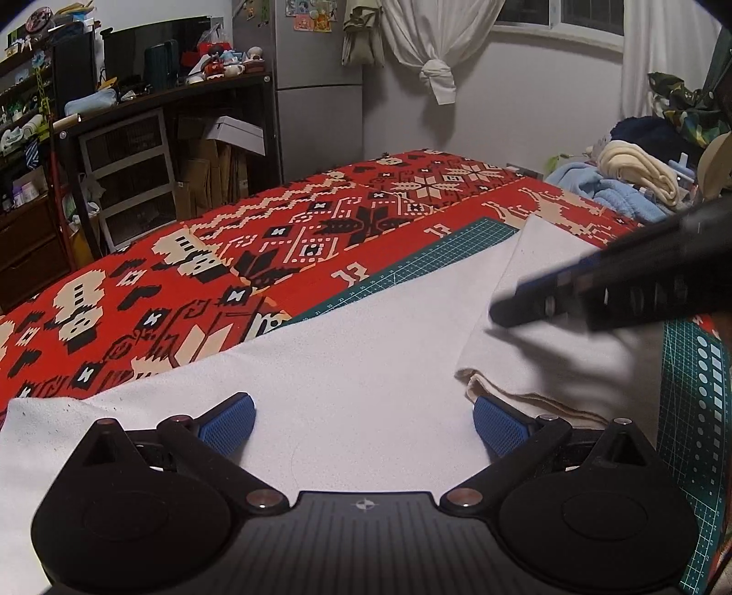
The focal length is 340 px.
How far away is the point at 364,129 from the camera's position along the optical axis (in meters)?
1.712

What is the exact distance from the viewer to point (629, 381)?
5.53 inches

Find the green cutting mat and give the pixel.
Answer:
(439, 256)

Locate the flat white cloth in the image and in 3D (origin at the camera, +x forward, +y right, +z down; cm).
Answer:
[357,366], at (16.9, -0.4, 2.4)

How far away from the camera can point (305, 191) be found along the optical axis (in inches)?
16.64

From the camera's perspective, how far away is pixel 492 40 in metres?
0.964

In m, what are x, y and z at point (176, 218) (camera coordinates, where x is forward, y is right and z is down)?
(1.532, -0.992, -0.528)

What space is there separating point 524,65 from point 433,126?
1.837 feet

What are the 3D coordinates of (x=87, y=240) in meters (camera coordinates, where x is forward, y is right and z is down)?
(1.046, -1.165, -0.327)

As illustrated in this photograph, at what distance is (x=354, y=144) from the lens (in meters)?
1.669

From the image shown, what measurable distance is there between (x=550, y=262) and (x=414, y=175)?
0.302 meters

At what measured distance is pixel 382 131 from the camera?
1.638m

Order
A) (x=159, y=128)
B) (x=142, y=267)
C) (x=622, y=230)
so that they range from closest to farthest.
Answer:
(x=142, y=267) < (x=622, y=230) < (x=159, y=128)

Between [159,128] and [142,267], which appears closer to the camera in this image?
[142,267]

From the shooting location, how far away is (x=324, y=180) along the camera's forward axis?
456mm

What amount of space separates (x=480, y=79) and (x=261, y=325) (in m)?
1.452

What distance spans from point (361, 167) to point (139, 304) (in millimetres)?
394

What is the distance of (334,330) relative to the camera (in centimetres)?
18.6

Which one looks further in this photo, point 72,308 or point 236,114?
point 236,114
